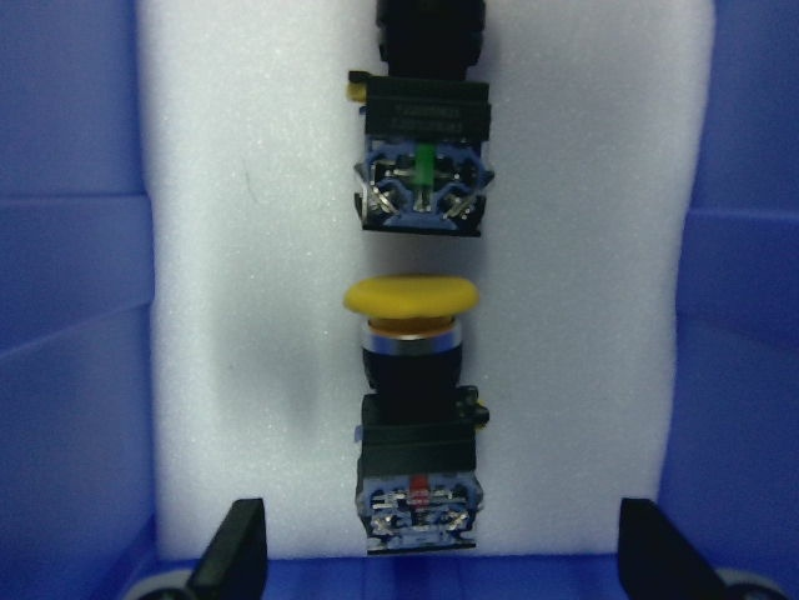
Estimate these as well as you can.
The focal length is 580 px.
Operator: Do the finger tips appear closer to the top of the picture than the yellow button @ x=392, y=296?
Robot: no
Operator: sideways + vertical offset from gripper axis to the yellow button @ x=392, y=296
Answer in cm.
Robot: 1.5 centimeters left / 5.8 centimeters up
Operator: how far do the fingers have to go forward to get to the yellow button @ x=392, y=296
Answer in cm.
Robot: 1.3 centimeters
